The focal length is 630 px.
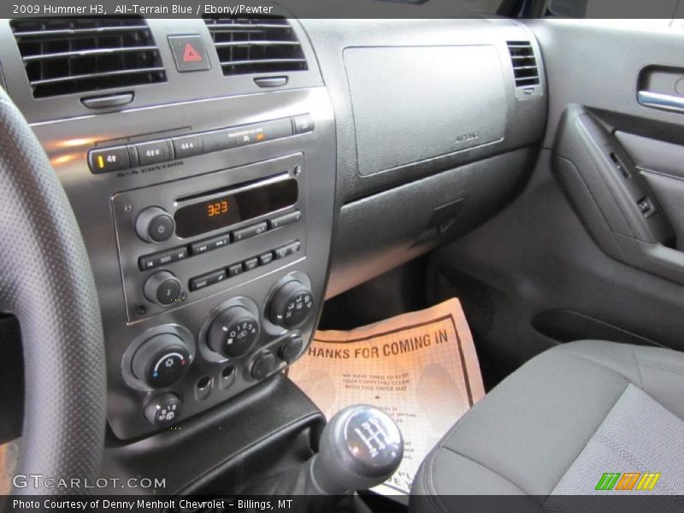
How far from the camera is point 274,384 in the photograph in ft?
2.76

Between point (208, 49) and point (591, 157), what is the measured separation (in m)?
0.72

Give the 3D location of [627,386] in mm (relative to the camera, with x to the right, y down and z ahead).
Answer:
(374, 170, 827)

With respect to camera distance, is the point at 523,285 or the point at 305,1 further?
the point at 523,285

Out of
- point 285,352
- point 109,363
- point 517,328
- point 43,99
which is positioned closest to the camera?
point 43,99

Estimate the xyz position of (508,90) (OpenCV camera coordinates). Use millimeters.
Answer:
(276, -276, 1051)

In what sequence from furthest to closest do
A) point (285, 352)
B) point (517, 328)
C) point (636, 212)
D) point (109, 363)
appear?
point (517, 328)
point (636, 212)
point (285, 352)
point (109, 363)

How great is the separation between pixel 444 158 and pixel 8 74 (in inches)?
24.8

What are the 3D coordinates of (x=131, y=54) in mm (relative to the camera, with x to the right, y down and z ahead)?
(-198, -190, 594)

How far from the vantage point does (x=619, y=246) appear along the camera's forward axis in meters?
1.10

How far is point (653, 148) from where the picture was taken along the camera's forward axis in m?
1.05

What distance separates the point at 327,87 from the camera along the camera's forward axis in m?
0.76

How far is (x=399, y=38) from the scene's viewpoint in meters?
0.91

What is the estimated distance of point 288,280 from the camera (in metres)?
0.75

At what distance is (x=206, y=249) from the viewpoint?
0.65 m

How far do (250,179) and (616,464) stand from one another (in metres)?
0.52

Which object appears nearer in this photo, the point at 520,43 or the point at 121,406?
the point at 121,406

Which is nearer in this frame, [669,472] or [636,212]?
[669,472]

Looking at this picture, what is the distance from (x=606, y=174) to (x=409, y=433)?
0.55 meters

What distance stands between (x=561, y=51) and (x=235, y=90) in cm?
72

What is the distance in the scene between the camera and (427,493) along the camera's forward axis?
69cm

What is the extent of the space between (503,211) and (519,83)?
0.90 ft

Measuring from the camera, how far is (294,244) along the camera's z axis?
747mm
